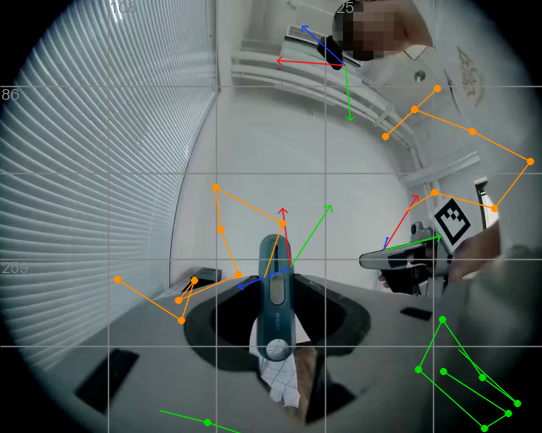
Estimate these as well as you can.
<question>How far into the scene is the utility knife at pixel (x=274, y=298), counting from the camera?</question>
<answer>102 mm.</answer>
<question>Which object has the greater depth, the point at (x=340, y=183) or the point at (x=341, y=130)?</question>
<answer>The point at (x=341, y=130).</answer>
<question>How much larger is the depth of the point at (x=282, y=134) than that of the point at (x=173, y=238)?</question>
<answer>600 mm.</answer>
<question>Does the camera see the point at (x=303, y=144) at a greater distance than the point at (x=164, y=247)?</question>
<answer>Yes.</answer>
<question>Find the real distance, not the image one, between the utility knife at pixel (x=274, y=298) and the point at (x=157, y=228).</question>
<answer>704 mm.</answer>
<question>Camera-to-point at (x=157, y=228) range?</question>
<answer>508 mm.</answer>
